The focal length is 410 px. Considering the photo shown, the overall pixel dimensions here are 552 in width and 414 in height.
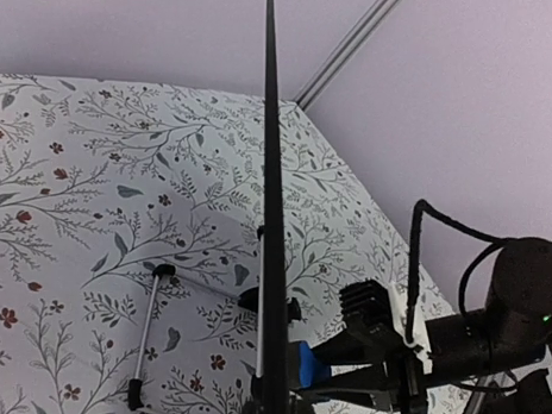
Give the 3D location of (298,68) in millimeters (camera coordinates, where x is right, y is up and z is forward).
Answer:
(48, 304, 856)

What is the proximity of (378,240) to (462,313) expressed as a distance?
0.44 meters

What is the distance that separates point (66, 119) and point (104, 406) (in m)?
0.34

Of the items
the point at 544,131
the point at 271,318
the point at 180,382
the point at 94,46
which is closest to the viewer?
the point at 271,318

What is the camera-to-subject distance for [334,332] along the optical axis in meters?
0.50

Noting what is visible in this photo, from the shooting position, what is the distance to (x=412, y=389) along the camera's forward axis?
10.21 inches

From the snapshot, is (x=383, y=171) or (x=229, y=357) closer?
(x=229, y=357)

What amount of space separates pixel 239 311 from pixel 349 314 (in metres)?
0.22

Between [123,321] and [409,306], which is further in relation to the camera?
[123,321]

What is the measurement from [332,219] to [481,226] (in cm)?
33.3

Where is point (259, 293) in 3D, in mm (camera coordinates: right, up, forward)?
(-18, -96, 444)

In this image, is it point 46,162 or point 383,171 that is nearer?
point 46,162

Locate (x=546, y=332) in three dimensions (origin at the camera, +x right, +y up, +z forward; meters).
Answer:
(0.193, -0.089, 0.236)

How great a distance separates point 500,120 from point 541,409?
1.750 feet

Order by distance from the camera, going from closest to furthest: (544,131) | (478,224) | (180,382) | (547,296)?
1. (547,296)
2. (180,382)
3. (544,131)
4. (478,224)

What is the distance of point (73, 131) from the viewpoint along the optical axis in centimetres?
44.2

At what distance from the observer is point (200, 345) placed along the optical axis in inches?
14.58

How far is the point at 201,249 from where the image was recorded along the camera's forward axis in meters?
0.45

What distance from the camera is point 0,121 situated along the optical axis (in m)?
0.38

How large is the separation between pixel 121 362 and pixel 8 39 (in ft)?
1.34

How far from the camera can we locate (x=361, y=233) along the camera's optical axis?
2.301ft

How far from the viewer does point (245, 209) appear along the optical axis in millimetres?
549

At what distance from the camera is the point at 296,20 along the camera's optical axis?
2.337 feet
